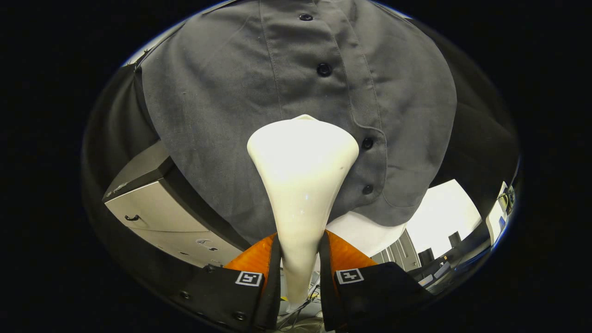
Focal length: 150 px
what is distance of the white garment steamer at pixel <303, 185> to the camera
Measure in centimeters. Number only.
12.4
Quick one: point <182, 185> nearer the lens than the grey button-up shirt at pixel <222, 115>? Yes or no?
no
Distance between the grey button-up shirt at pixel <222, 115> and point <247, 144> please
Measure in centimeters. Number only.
4.6
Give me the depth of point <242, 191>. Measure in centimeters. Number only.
17.7
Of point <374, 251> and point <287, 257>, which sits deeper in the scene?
point <374, 251>
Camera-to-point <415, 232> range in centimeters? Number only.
46.2
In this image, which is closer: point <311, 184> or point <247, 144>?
point <311, 184>
